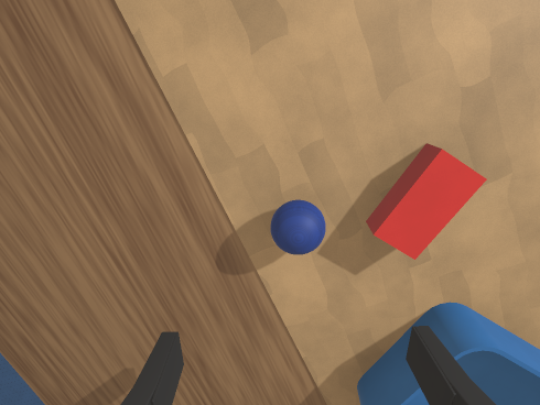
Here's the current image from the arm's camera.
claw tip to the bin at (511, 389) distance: 0.290 m
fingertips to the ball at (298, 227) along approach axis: 0.095 m
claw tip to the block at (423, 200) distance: 0.140 m
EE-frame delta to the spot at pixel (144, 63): 0.093 m left / 0.113 m up / 0.145 m forward
